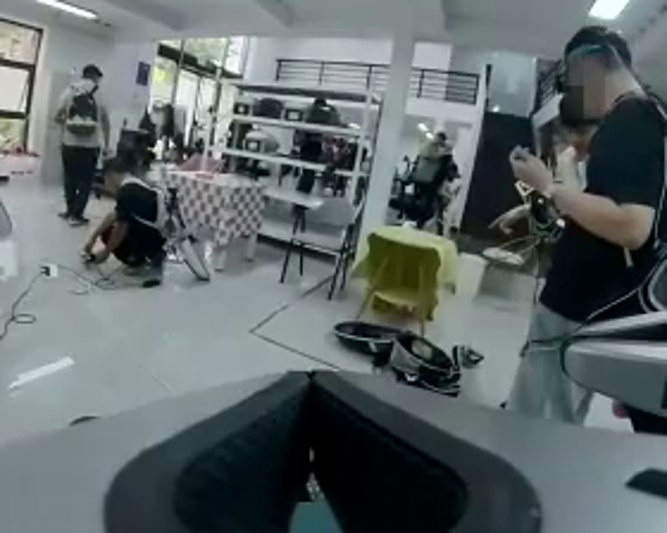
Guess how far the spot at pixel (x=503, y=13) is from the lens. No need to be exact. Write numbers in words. Two hundred eighty-two centimetres.
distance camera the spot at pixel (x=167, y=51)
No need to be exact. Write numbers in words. Four hundred fifty-three centimetres.
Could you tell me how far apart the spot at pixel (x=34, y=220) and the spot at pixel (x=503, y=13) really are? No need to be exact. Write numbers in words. Five hundred thirty-six centimetres.
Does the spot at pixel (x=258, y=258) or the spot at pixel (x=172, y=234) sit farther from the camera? The spot at pixel (x=258, y=258).
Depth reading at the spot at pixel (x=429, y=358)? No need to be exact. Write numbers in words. Two hundred thirty centimetres.
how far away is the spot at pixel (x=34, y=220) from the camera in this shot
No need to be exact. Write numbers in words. Three hundred fourteen centimetres.
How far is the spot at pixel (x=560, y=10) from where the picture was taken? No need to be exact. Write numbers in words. Two hundred forty-nine centimetres.
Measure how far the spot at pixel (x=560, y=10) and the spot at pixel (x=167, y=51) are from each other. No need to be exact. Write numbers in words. Five hundred twenty-two centimetres.
